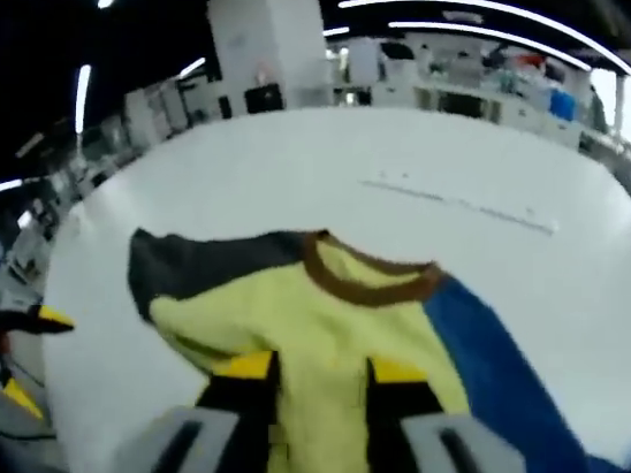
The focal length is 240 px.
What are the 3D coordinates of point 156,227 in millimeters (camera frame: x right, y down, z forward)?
(-288, -19, 369)

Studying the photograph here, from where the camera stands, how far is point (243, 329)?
18.0cm

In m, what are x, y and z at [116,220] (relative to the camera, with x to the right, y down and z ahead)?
(-0.507, -0.046, 0.465)

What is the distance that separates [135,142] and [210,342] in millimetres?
5568

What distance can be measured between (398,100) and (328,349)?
2.23 metres

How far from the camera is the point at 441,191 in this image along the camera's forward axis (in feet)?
0.93

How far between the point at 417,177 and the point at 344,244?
0.546ft

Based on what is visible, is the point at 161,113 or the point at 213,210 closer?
the point at 213,210

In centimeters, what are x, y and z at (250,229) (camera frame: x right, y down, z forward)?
(-8.2, -0.9, 29.7)

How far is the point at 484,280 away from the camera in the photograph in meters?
0.17

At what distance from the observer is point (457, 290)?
0.17 metres

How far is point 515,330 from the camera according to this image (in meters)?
0.13

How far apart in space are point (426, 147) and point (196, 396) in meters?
0.49

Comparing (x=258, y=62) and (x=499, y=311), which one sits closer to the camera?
(x=499, y=311)

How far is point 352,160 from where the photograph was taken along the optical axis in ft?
1.30

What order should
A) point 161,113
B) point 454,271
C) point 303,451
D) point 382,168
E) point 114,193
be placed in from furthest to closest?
point 161,113, point 114,193, point 382,168, point 454,271, point 303,451

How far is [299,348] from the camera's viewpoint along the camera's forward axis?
164mm

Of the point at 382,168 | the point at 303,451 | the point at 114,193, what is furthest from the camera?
the point at 114,193

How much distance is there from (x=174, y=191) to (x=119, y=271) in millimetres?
245

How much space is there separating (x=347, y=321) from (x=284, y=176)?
285 mm

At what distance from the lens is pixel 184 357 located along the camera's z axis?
0.17 metres

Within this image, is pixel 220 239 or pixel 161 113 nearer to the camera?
pixel 220 239

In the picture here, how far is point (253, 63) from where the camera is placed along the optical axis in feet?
7.16
